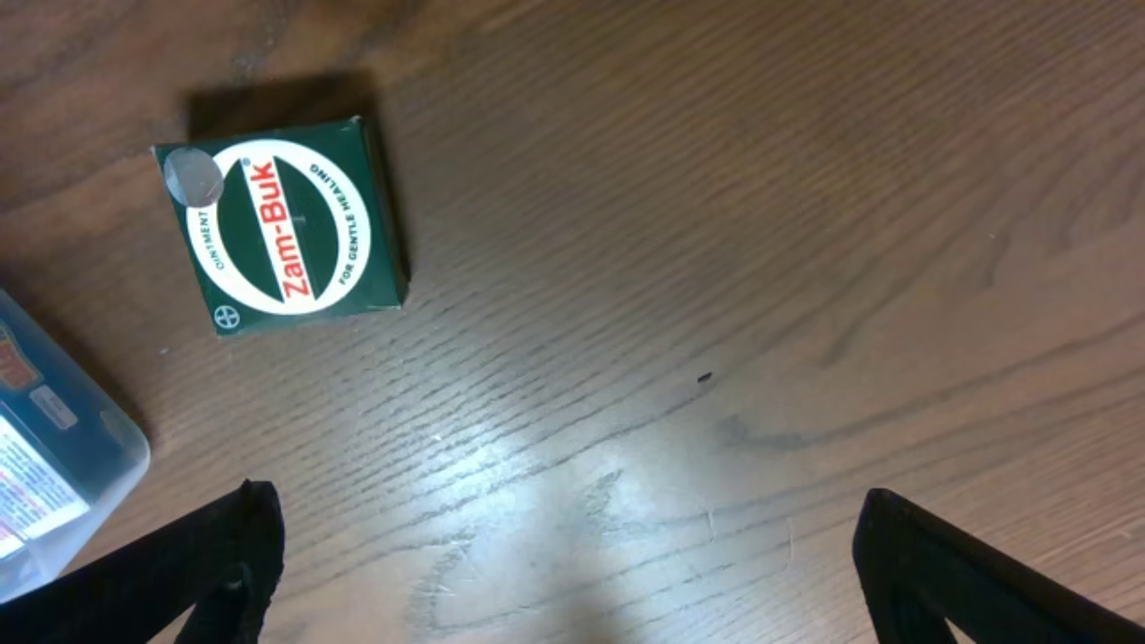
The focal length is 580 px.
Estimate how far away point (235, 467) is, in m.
0.24
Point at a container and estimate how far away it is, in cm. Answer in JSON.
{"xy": [74, 444], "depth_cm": 20.1}
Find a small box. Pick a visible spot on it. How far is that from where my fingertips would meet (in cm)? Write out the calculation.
Where the fingertips would meet: pixel (566, 532), depth ≈ 9.5 cm
Small box: pixel (279, 199), depth ≈ 17.7 cm
Forward = object depth - fingertip depth = 17.7 - 9.5 = 8.2 cm
Right of the fingertips ≈ -8.8 cm
Down from the fingertips ≈ -7.2 cm
Straight-line distance = sqrt(forward^2 + right^2 + down^2) = sqrt(8.2^2 + (-8.8)^2 + (-7.2)^2) = 14.0 cm
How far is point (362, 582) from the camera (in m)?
0.26
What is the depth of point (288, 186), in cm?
17.6
